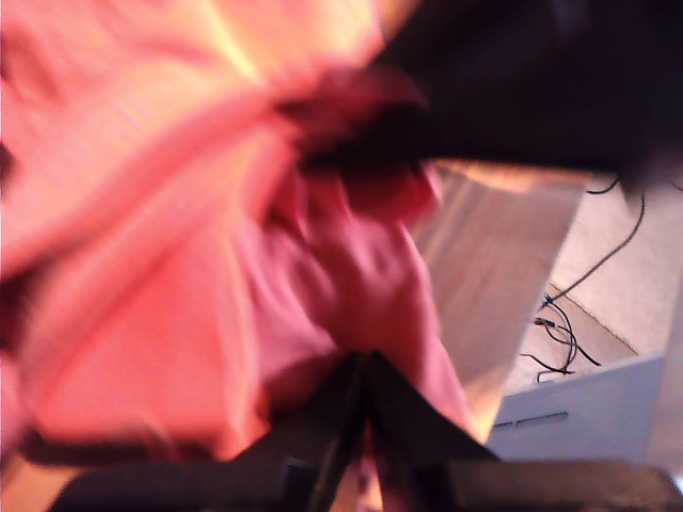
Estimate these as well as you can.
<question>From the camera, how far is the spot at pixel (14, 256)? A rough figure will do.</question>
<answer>11 cm.</answer>
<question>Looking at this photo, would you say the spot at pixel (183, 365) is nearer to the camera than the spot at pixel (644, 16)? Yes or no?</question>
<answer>No.</answer>
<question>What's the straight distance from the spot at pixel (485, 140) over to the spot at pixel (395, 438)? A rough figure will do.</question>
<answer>6 cm.</answer>
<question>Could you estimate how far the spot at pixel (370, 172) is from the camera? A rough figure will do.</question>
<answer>13 cm.</answer>
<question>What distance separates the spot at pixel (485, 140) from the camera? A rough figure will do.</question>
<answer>10 cm.</answer>
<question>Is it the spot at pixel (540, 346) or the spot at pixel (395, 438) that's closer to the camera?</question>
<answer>The spot at pixel (395, 438).</answer>
